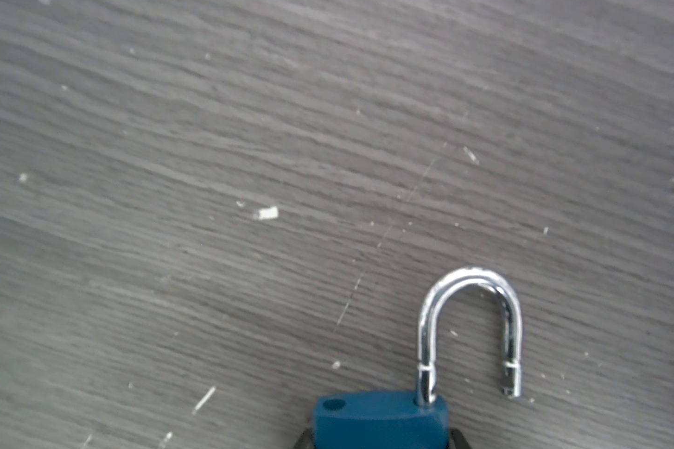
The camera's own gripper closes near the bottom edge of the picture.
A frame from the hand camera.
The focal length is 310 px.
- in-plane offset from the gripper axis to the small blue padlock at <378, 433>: Right by 0.0 centimeters / up by 1.5 centimeters.
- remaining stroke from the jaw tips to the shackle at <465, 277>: 1.9 centimeters.
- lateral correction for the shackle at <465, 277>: Right by 2.6 centimeters.
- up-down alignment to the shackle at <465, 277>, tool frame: Up by 4.4 centimeters.
